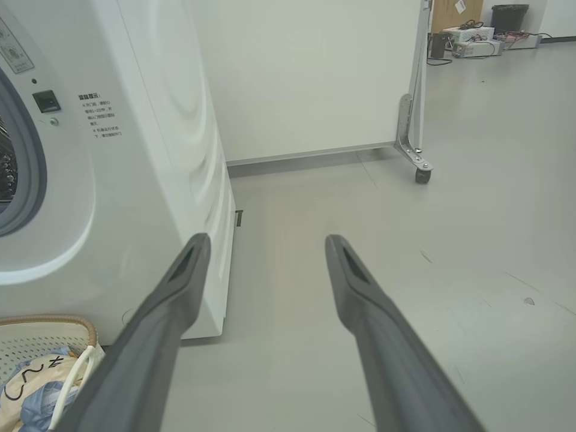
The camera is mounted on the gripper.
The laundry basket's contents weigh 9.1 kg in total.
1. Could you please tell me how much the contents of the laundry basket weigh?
The contents of the laundry basket weigh 9.1 kg.
2. Please tell me the depth of point (89, 72) as seen from the camera. (Unit: millimeters)
Approx. 247 mm.
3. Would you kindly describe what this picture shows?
Two grey gripper fingers reach out over a pale grey floor, with a white front-loading machine and a basket of fabric on the left and a white panel on wheels behind.
4. When you look at this photo, can you tell me which of the two, the white partition seen at (304, 72) or point (180, 215), is positioned farther away from the camera that took it?
The white partition seen at (304, 72).
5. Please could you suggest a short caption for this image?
Gripper facing a washer and whiteboard
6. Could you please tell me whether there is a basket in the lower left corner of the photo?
Yes, there is.
